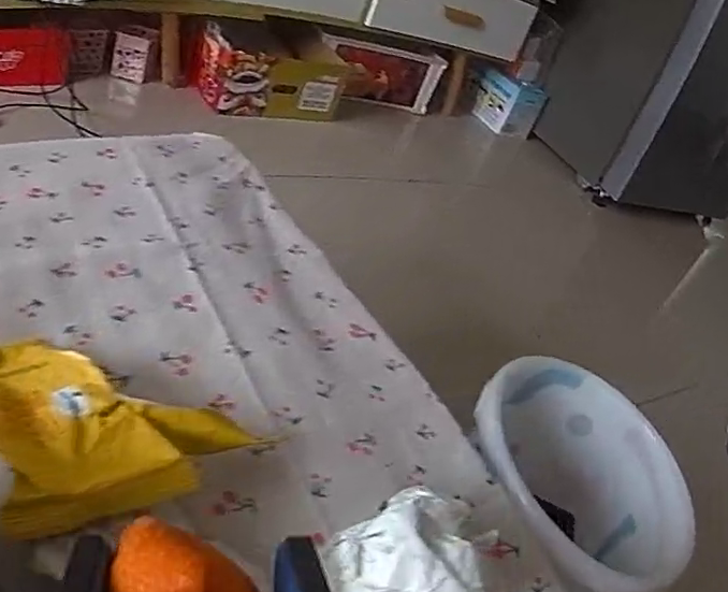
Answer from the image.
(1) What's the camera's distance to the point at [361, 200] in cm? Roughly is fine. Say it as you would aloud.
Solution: one hundred seventeen centimetres
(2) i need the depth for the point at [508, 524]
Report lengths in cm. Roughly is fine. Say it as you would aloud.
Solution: thirty-three centimetres
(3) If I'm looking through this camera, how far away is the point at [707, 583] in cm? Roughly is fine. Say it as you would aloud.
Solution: eighty-three centimetres
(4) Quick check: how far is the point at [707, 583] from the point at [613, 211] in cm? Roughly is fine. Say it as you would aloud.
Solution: one hundred nine centimetres
